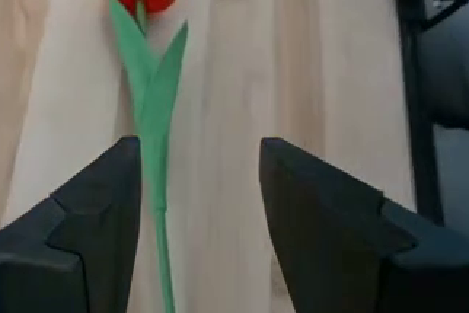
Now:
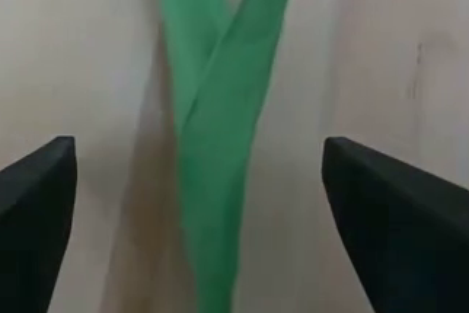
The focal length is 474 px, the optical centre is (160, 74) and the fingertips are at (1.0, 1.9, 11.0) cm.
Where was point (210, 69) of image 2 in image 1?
[149, 90]
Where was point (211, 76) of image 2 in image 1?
[149, 94]
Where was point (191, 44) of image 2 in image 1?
[140, 79]
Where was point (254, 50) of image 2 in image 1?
[168, 83]
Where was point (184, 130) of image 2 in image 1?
[139, 120]
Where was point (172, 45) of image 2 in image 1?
[131, 80]
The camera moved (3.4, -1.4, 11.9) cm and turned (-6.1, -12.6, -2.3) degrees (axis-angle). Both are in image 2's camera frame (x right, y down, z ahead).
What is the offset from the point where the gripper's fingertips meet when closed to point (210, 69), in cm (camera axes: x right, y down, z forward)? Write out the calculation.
Match in image 1: (149, 90)
Lens distortion: small
Corrected for the turn = (149, 90) rotated by (6.1, 12.6, 2.3) degrees = (255, 41)
Disparity in x = 255 − 210 = 45 px
Pixels from centre = 255 − 160 = 95 px
Depth = (focal length × move right − pixels from centre × move ahead) ÷ disparity = (474 × 3.4 − 95 × 11.9) ÷ 45 = (1611.6 − 1130.5) ÷ 45 = 481.1 ÷ 45 = 10.7 cm
Right of the camera = (x − centre x) × depth ÷ focal length = (210 − 160) × 10.7 ÷ 474 = 1.1 cm
Down from the camera = (y − centre y) × depth ÷ focal length = (69 − 74) × 10.7 ÷ 474 = -0.1 cm
Offset = (right, down, depth) − fingertips = (1.1, -0.1, 10.7) − (1.0, 1.9, 11.0) = (0.1, -2.0, -0.3) cm
Between the fingers? no
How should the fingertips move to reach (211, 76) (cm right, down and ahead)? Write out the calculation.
Match in image 1: (149, 94)
Lens distortion: small
Corrected for the turn = (149, 94) rotated by (6.1, 12.6, 2.3) degrees = (255, 45)
Disparity in x = 255 − 211 = 44 px
Pixels from centre = 255 − 160 = 95 px
Depth = (focal length × move right − pixels from centre × move ahead) ÷ disparity = (474 × 3.4 − 95 × 11.9) ÷ 44 = (1611.6 − 1130.5) ÷ 44 = 481.1 ÷ 44 = 10.9 cm
Right of the camera = (x − centre x) × depth ÷ focal length = (211 − 160) × 10.9 ÷ 474 = 1.2 cm
Down from the camera = (y − centre y) × depth ÷ focal length = (76 − 74) × 10.9 ÷ 474 = 0.0 cm
Offset = (right, down, depth) − fingertips = (1.2, 0.0, 10.9) − (1.0, 1.9, 11.0) = (0.2, -1.9, -0.1) cm
Between the fingers? maybe
